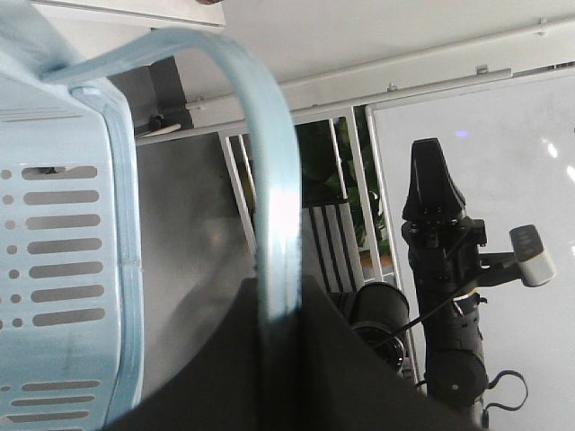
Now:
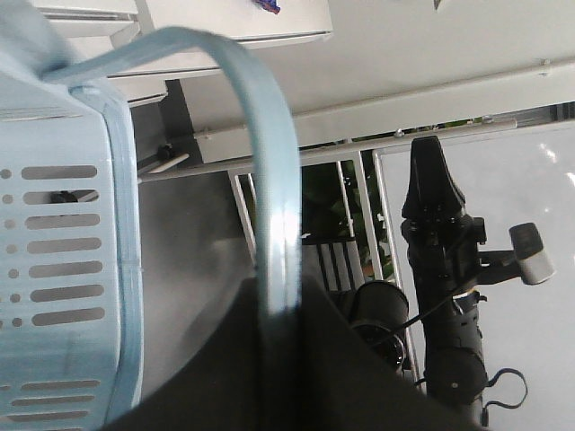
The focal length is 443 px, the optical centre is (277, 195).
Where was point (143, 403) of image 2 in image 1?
on the gripper
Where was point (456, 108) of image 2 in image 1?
[452, 70]
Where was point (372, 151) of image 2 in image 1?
[365, 106]
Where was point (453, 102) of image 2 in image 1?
[448, 65]
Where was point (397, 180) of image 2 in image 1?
[391, 138]
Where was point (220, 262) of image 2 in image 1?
[213, 241]
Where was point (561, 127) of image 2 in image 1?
[559, 75]
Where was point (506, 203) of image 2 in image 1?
[502, 158]
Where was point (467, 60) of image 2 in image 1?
[462, 20]
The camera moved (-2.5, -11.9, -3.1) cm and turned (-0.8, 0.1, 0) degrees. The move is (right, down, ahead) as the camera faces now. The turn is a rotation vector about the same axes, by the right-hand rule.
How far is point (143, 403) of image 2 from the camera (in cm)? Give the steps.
Same point in image 1: it moves with the camera, so can't triangulate
Depth ≈ 6.5 cm
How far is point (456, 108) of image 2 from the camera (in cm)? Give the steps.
Same point in image 1: (452, 70)
Lens distortion: small
With the camera's turn undone = (452, 70) rotated by (0.8, -0.1, 0) degrees = (452, 63)
Shift in y = 63 − 108 = -45 px
Pixels from centre = 63 − 195 = -132 px
Depth = (focal length × move down − pixels from centre × move ahead) ÷ shift = (443 × (-11.9) − (-132) × (-3.1)) ÷ (-45) = (-5271.7 − 409.2) ÷ (-45) = -5680.9 ÷ (-45) = 126.2 cm
